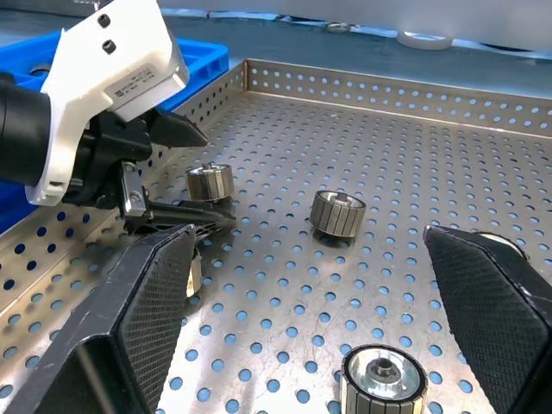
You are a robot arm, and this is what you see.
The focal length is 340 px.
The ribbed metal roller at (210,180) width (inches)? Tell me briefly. Side to side, the width of the ribbed metal roller at (210,180) is about 1.4 inches.
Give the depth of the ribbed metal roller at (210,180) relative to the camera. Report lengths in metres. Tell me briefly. The camera is separated from the ribbed metal roller at (210,180) by 0.256 metres.
